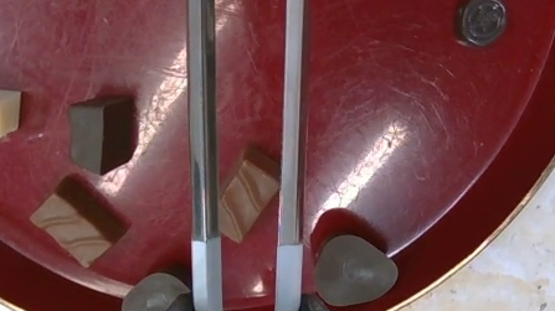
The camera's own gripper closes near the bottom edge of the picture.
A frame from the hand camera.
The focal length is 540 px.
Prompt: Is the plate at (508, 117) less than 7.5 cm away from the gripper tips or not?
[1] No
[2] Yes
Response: 1

